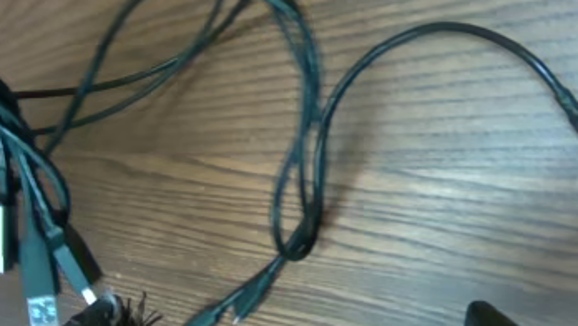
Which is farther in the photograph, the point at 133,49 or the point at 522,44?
the point at 133,49

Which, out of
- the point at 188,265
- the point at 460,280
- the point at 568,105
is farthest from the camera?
the point at 188,265

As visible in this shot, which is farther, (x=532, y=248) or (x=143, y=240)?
(x=143, y=240)

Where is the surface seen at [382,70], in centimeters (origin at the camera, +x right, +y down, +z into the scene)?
(5.3, -5.2, 29.7)

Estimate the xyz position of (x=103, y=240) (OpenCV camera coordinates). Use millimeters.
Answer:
(-129, 54, 385)

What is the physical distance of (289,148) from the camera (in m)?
0.322

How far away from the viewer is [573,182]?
254mm

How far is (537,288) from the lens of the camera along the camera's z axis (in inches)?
10.24

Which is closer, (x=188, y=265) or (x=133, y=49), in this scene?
(x=188, y=265)

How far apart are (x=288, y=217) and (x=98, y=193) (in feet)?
0.496

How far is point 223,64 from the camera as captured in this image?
13.59 inches

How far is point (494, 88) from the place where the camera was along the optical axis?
0.888ft

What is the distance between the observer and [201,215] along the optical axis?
0.349m

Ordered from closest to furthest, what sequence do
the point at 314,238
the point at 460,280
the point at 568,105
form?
the point at 568,105 < the point at 460,280 < the point at 314,238

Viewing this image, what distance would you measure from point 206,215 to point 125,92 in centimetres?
11.0

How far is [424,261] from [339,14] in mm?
147

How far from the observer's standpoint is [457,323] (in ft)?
0.907

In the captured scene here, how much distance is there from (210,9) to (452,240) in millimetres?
209

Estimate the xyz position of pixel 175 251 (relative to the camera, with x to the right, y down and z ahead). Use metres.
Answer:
(-0.073, 0.057, 0.358)

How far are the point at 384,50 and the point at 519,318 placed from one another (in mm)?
154

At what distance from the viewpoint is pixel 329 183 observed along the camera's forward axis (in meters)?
0.310

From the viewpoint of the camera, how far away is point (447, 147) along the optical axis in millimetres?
281
